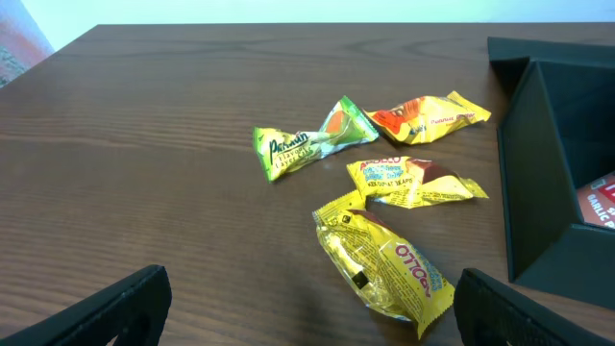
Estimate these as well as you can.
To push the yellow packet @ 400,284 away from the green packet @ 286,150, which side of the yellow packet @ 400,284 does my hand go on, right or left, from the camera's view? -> left
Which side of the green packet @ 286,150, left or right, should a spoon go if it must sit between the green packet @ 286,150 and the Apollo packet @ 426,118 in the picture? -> right
